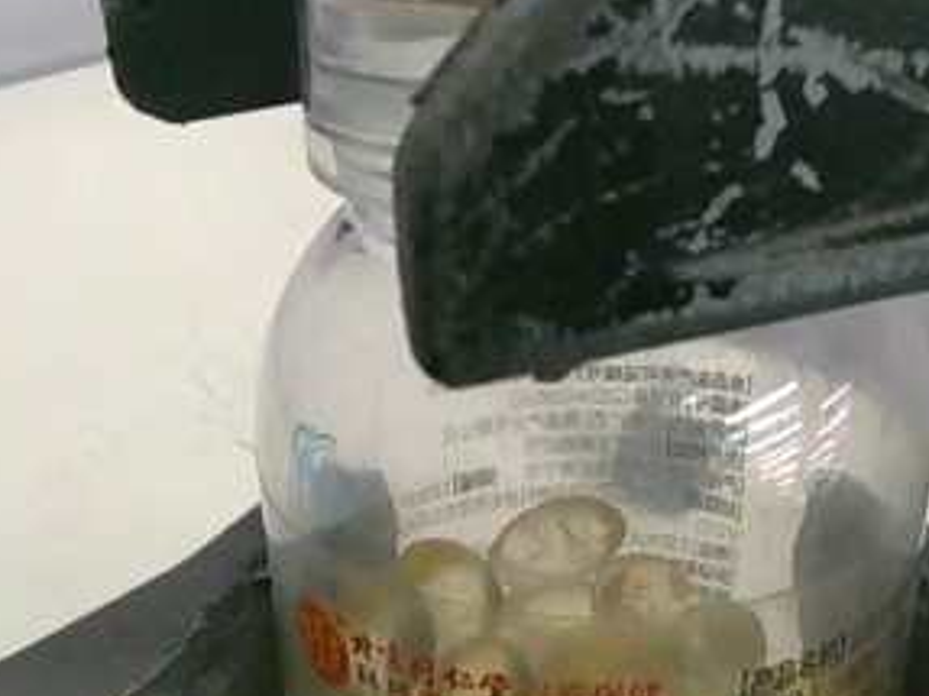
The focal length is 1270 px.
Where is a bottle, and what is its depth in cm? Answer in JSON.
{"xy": [600, 603], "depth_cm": 8.0}
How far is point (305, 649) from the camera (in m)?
0.090
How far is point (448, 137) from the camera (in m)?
0.054
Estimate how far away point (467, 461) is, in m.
0.081
